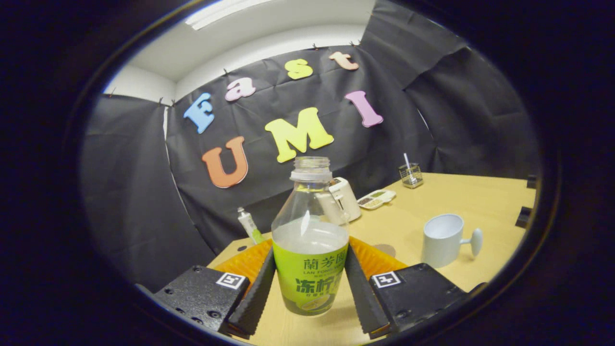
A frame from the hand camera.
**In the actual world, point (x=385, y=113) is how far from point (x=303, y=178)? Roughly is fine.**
101 cm

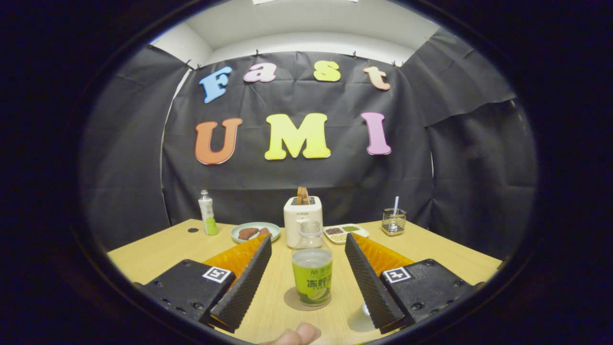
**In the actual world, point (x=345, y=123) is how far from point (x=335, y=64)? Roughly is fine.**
59 cm

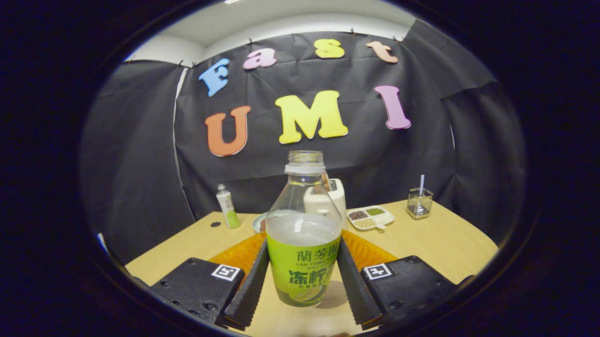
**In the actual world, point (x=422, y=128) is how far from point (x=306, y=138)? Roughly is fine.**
66 cm

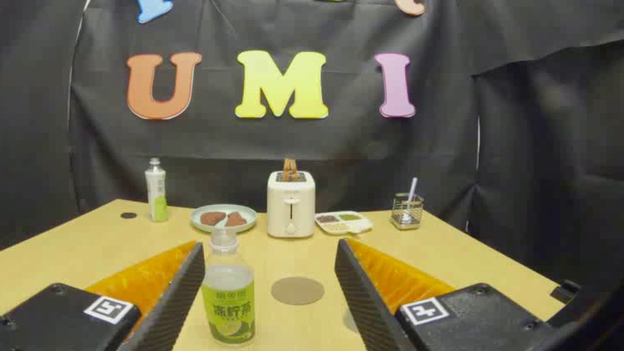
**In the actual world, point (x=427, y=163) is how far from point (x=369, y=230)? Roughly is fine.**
48 cm

